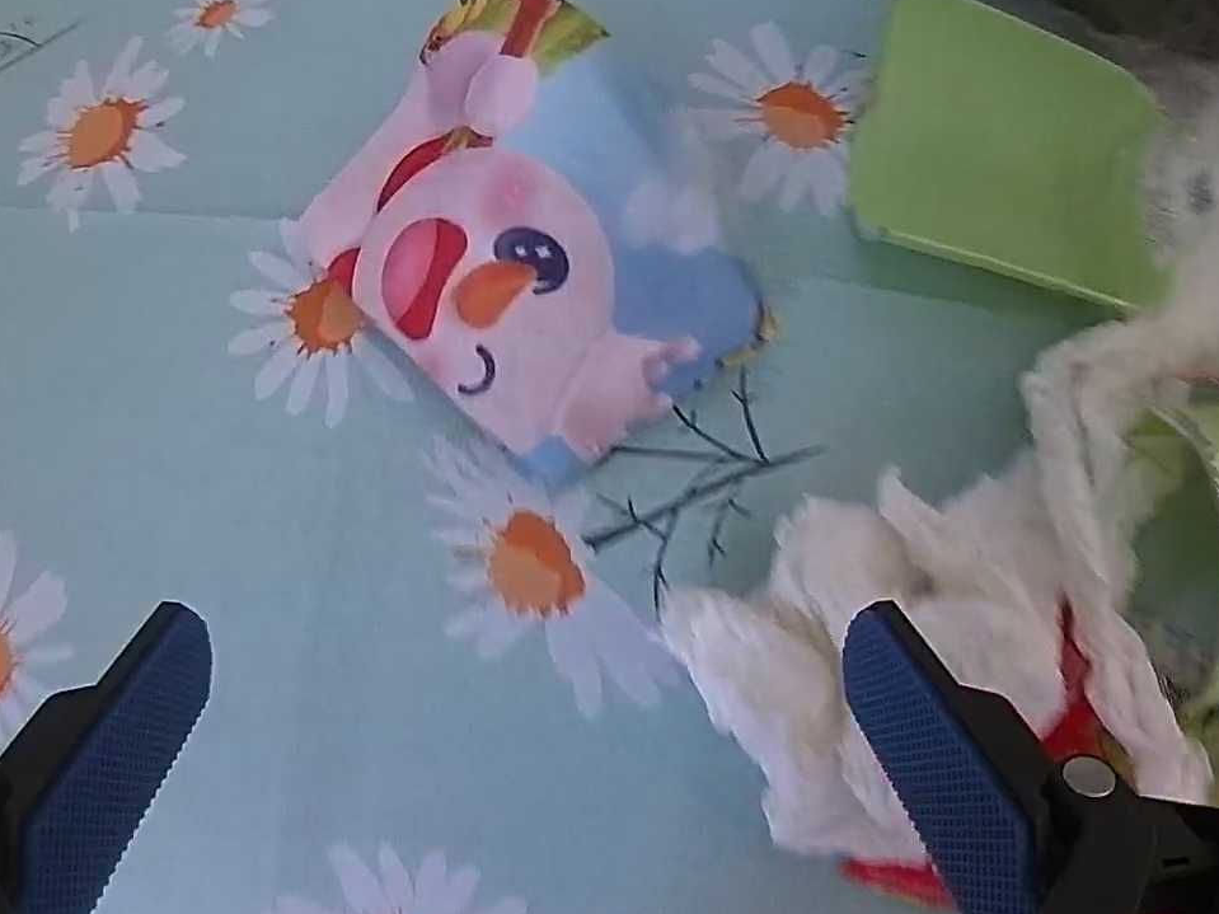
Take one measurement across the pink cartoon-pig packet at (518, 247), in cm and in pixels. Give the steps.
Real size: about 7.3 cm
Opposite edges: (402, 352), (665, 118)
Apparent size = sqrt((665 - 402)^2 + (352 - 118)^2) = 352 px
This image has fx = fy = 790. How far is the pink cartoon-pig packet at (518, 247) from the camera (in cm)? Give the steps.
Distance = focal length * real size / apparent size = 790 * 7.3 / 352 = 16.4 cm
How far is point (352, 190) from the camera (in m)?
0.170
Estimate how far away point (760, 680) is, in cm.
13.1
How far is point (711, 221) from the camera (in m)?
0.151
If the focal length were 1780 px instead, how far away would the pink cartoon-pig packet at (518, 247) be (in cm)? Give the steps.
Distance = focal length * real size / apparent size = 1780 * 7.3 / 352 = 36.9 cm
